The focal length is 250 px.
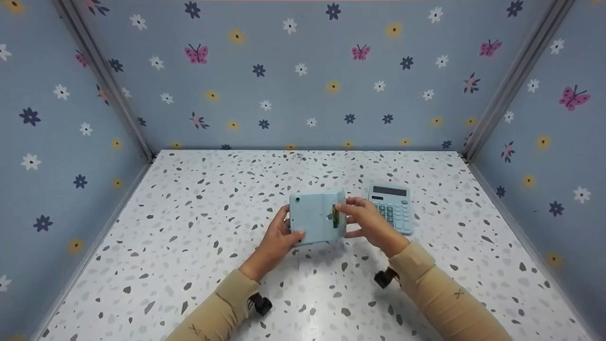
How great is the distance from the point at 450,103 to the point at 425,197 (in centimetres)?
33.2

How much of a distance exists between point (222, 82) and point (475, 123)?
0.868 metres

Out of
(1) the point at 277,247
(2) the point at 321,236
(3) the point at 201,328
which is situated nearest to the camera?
(3) the point at 201,328

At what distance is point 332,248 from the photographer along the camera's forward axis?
639mm

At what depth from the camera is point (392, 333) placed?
0.507m

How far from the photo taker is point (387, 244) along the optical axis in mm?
493

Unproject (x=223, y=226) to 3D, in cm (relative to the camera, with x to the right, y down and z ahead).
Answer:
(-23.6, 14.4, 68.3)

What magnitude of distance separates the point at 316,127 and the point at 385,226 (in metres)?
0.477

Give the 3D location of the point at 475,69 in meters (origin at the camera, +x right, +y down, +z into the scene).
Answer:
(0.501, -0.315, 0.754)

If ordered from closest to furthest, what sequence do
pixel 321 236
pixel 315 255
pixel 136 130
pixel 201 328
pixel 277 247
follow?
1. pixel 201 328
2. pixel 277 247
3. pixel 321 236
4. pixel 315 255
5. pixel 136 130

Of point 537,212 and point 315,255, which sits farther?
point 537,212

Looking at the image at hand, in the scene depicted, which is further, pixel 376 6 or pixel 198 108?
pixel 198 108

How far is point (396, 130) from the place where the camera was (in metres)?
0.902

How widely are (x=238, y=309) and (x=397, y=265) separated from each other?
0.307 m

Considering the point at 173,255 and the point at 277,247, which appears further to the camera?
the point at 173,255

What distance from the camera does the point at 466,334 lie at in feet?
1.320

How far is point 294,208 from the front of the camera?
1.797 feet

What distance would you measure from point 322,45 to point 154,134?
650mm

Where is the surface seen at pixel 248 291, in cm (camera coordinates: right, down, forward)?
(-11.7, 22.2, 47.1)

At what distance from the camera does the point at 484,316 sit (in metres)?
0.410

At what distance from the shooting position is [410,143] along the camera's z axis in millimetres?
939

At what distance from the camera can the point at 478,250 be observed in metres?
0.646

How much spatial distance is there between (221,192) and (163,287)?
0.294 metres
